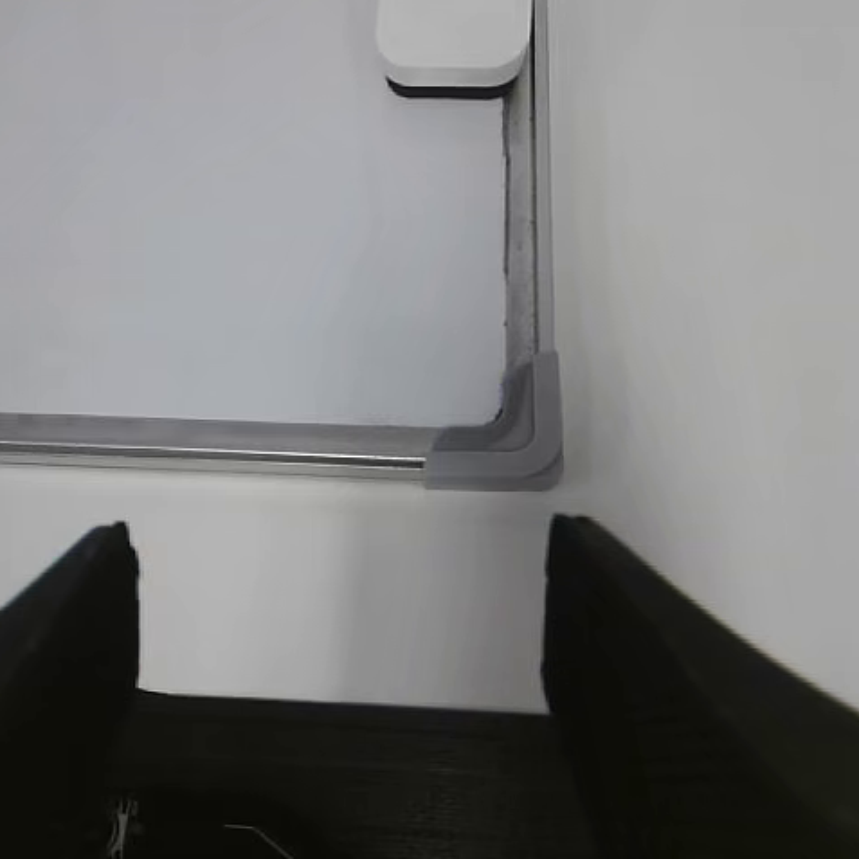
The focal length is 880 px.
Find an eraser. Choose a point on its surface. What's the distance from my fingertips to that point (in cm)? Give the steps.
Where the fingertips would meet: pixel (335, 579), depth: about 12.1 cm
Eraser: pixel (452, 33), depth: about 35.8 cm
Ahead = object depth - fingertip depth = 35.8 - 12.1 = 23.7 cm
Right of the fingertips: about 4.5 cm
Down from the fingertips: about -17.1 cm
Straight-line distance = sqrt(ahead^2 + right^2 + down^2) = sqrt(23.7^2 + 4.5^2 + (-17.1)^2) = 29.6 cm
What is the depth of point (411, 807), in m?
0.842
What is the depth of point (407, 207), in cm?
34.6
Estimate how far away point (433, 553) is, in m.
0.303
